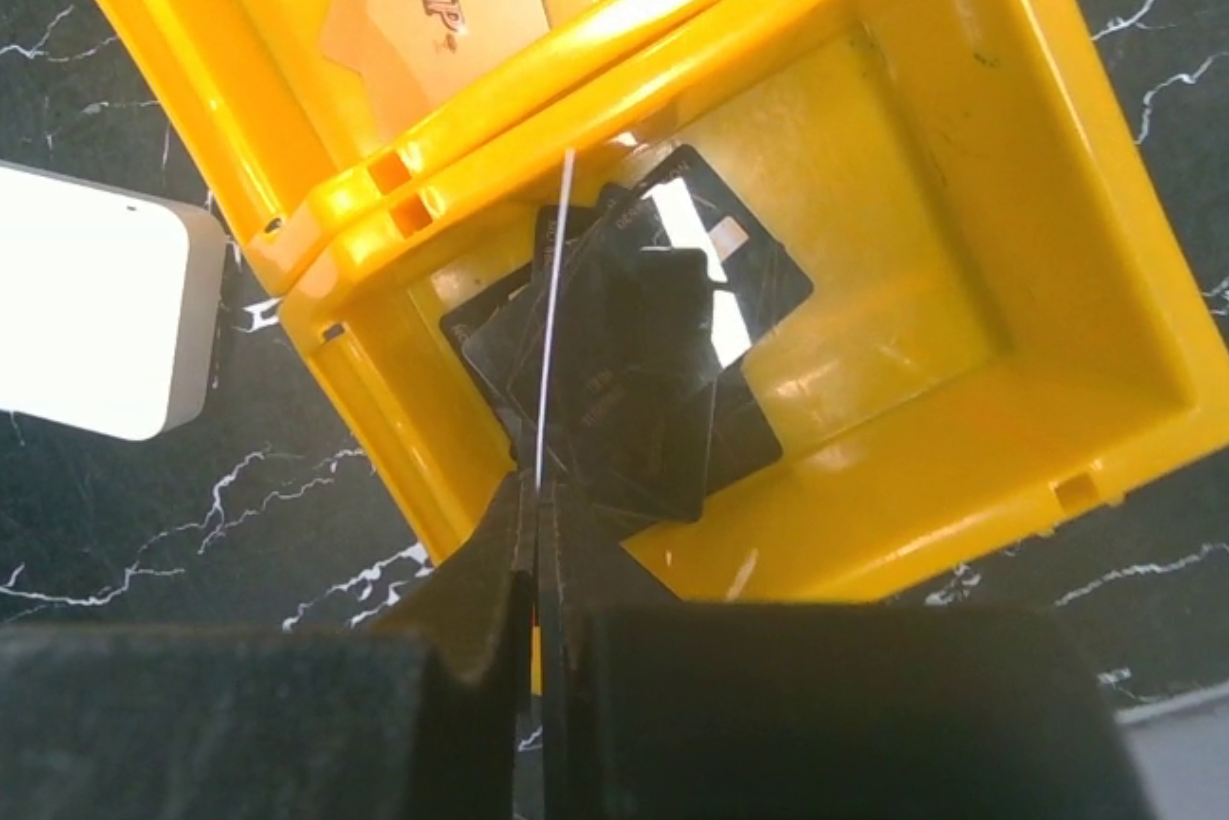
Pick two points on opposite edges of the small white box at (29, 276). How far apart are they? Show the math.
Actual size ≈ 7.0 cm
Edges: (0, 406), (53, 175)
Apparent size = √((53 - 0)² + (406 - 175)²) = 237 px
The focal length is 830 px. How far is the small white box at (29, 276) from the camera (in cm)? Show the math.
Distance = focal length × actual size / apparent size = 830 × 7.0 / 237 = 24.5 cm
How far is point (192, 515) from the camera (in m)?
0.267
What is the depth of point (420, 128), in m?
0.159
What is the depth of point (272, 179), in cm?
20.1
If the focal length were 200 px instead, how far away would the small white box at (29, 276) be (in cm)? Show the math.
Distance = focal length × actual size / apparent size = 200 × 7.0 / 237 = 5.9 cm
